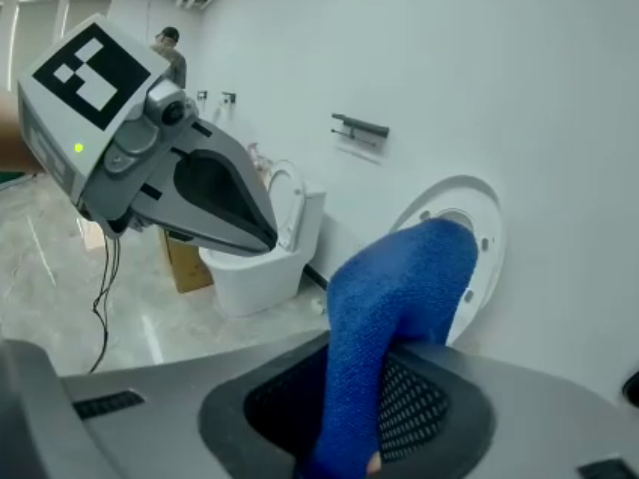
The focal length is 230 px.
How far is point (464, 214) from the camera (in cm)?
78.4
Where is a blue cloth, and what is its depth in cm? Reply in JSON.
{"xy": [403, 288], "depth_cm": 8.5}
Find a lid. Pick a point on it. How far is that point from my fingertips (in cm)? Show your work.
Where the fingertips would meet: at (340, 327), depth ≈ 10.7 cm
Lid: at (285, 187), depth ≈ 114.1 cm
Forward = object depth - fingertip depth = 114.1 - 10.7 = 103.4 cm
Right of the fingertips ≈ -34.7 cm
Down from the fingertips ≈ -22.4 cm
Total distance = √(forward² + right² + down²) = √(103.4² + (-34.7)² + (-22.4)²) = 111.3 cm
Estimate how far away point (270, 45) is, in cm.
153.2
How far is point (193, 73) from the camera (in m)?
3.11
